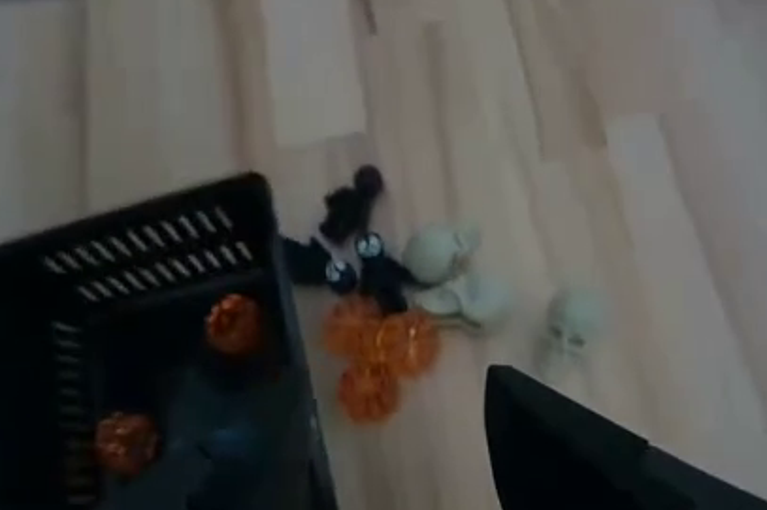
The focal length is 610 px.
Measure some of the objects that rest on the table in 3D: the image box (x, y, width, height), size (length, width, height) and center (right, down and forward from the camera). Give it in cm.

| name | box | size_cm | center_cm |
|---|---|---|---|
| white skull | [413, 273, 98, 60] | [3.5, 2.0, 1.6] | [3.0, 1.8, 23.7] |
| white skull | [401, 224, 80, 60] | [3.4, 2.1, 1.6] | [2.5, 0.0, 24.4] |

